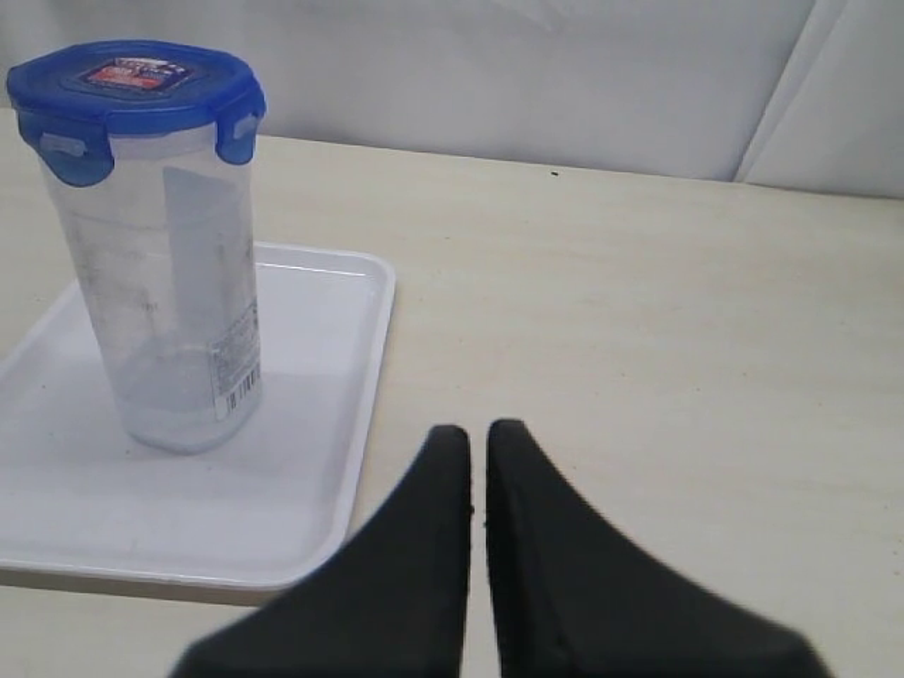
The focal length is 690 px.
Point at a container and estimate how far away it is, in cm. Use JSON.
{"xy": [168, 297], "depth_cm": 28.4}
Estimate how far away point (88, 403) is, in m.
0.37
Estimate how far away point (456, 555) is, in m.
0.07
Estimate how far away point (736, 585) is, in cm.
32.3
